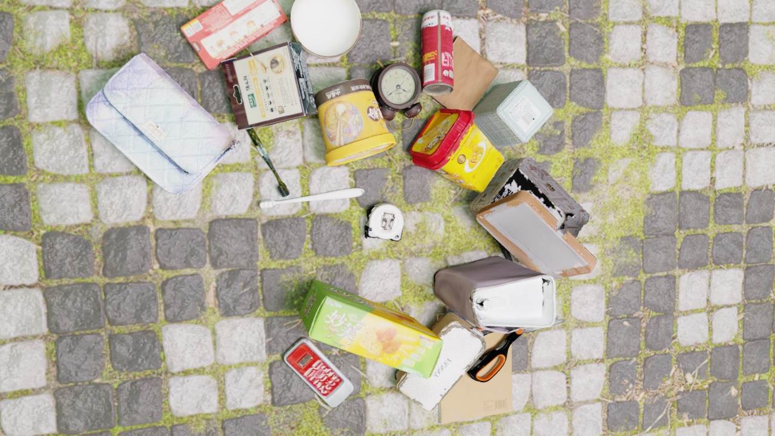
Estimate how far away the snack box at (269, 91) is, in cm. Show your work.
Edge pixels: (228, 94), (309, 75)
True size ~ 13.2 cm
Apparent size = sqrt((309 - 228)**2 + (94 - 75)**2) = 83 px
Focal length ~ 560 px
Distance = focal length * true size / apparent size = 560 * 13.2 / 83 = 89.1 cm
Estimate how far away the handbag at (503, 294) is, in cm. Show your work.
Edge pixels: (434, 292), (555, 288)
True size ~ 20.6 cm
Apparent size = sqrt((555 - 434)**2 + (292 - 288)**2) = 121 px
Distance = focal length * true size / apparent size = 560 * 20.6 / 121 = 95.3 cm
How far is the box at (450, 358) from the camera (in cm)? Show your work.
Edge pixels: (469, 324), (415, 402)
True size ~ 16.8 cm
Apparent size = sqrt((469 - 415)**2 + (402 - 324)**2) = 95 px
Distance = focal length * true size / apparent size = 560 * 16.8 / 95 = 99.0 cm
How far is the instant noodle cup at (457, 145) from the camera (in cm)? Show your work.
Edge pixels: (424, 125), (496, 172)
True size ~ 14.8 cm
Apparent size = sqrt((496 - 424)**2 + (172 - 125)**2) = 86 px
Distance = focal length * true size / apparent size = 560 * 14.8 / 86 = 96.4 cm
